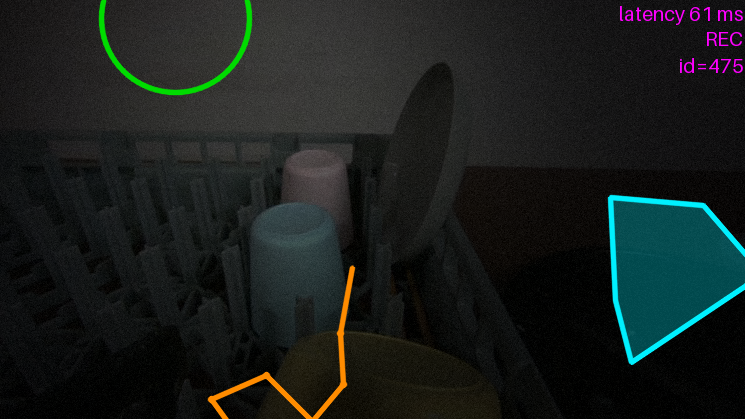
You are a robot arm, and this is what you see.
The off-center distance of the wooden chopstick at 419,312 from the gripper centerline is 0.038 m right.
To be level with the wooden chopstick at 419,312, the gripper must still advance 0.173 m.
